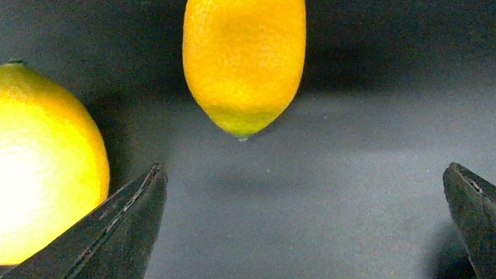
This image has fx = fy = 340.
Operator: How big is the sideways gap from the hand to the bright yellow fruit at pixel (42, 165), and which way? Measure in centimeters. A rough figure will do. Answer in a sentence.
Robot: Centering the tool tip on the bright yellow fruit at pixel (42, 165) calls for a sideways translation of 9 centimetres to the left.
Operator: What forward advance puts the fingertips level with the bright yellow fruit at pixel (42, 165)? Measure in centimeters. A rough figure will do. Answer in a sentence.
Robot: Counting only the direction the gripper points, the bright yellow fruit at pixel (42, 165) is ahead of the jaw tips by 2 centimetres.
